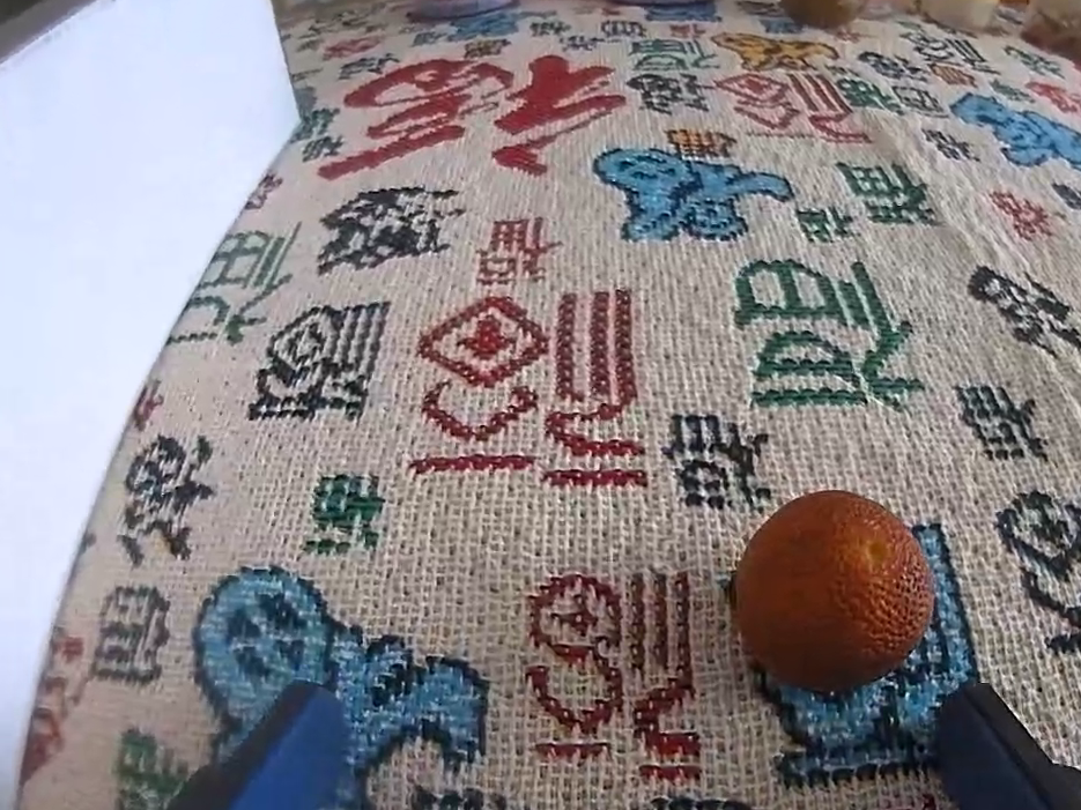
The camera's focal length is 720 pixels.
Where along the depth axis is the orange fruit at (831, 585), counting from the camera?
3.9 inches

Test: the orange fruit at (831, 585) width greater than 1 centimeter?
Yes

